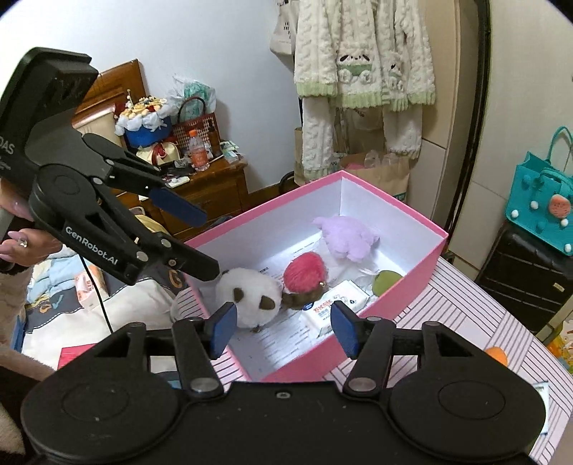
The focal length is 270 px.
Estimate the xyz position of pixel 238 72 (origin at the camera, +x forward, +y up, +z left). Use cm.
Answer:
(109.3, 86.1, 21.8)

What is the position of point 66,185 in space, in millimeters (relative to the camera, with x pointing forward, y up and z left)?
(107, 34, 118)

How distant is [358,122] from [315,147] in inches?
19.90

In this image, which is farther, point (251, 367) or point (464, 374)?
point (251, 367)

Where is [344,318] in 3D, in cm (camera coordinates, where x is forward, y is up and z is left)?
(12.3, -3.4, -3.0)

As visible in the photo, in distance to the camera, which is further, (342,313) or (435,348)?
(342,313)

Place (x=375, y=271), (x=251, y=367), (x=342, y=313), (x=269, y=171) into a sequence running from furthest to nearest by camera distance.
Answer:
1. (x=269, y=171)
2. (x=375, y=271)
3. (x=251, y=367)
4. (x=342, y=313)

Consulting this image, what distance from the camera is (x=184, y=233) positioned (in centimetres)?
108.3

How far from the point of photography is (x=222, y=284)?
0.31 meters

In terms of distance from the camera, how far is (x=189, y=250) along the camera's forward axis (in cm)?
16.0

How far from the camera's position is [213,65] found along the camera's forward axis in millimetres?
1015

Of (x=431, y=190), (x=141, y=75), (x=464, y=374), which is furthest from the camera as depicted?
(x=431, y=190)

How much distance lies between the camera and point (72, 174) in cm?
11.6

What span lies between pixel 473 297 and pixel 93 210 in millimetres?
456

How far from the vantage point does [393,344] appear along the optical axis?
88mm

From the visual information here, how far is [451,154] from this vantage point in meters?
0.95

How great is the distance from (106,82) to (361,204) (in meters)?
1.16

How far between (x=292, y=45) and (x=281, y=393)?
1.30m

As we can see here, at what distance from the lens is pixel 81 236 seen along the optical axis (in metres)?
0.10

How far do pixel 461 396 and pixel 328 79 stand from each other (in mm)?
829

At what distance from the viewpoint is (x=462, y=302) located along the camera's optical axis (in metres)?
0.33

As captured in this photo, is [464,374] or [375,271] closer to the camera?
[464,374]

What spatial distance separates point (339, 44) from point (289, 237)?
66.2 centimetres
